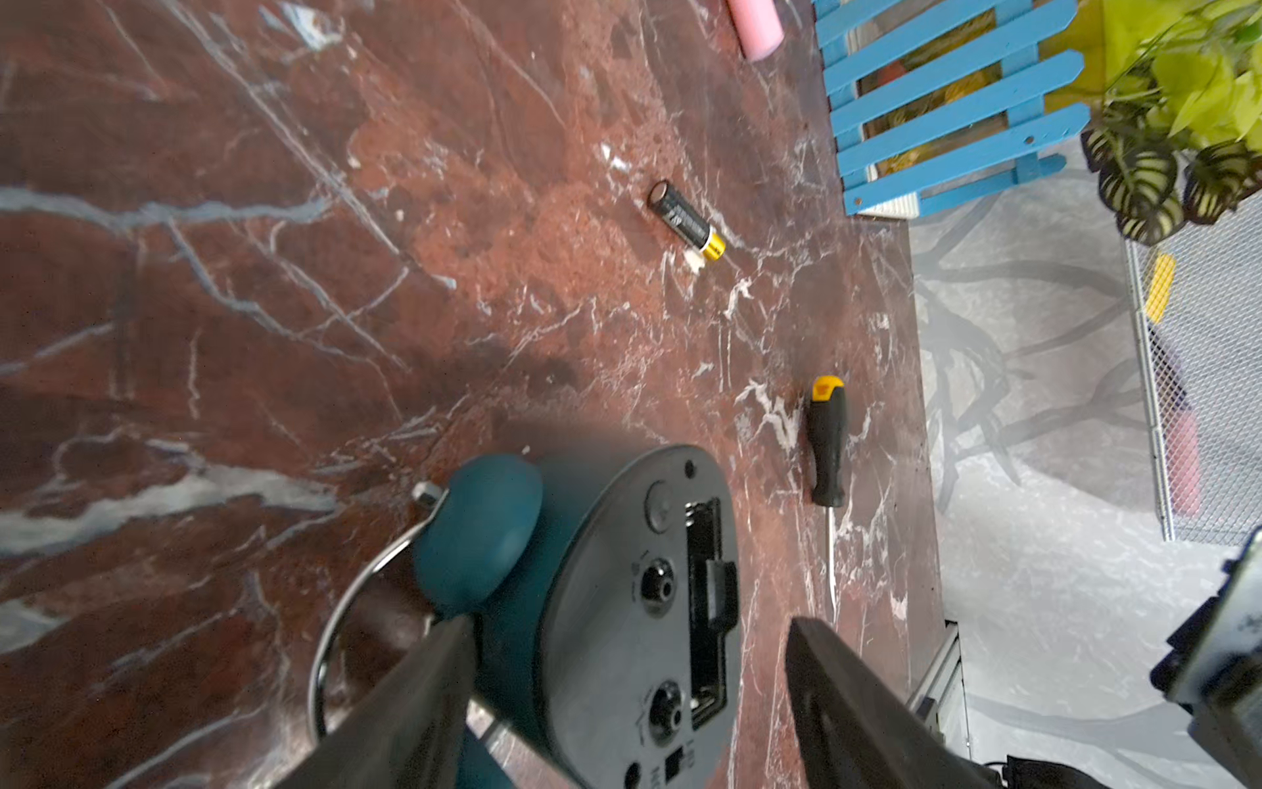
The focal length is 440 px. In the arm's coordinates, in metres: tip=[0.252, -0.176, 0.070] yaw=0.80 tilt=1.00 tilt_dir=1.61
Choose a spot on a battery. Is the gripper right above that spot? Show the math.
Battery: pixel (668, 204)
Where the gripper would land: (606, 635)
Error right in the image: about 0.075 m
Error up in the image: about 0.151 m
Image right, in the arm's axes = (cos(yaw), sin(yaw)) = (cos(0.80), sin(0.80)) = (0.697, 0.717)
Image up, in the arm's axes = (-sin(yaw), cos(yaw)) = (-0.717, 0.697)
Move = error right * image right + error up * image up = 0.075 * (0.697, 0.717) + 0.151 * (-0.717, 0.697) = (-0.056, 0.159) m
New position = tip + move = (0.252, -0.176) + (-0.056, 0.159) = (0.196, -0.017) m
Length of the move = sqrt((-0.056)^2 + 0.159^2) = 0.169 m
Lined up (within 0.02 m)? 0.169 >= 0.02, so no
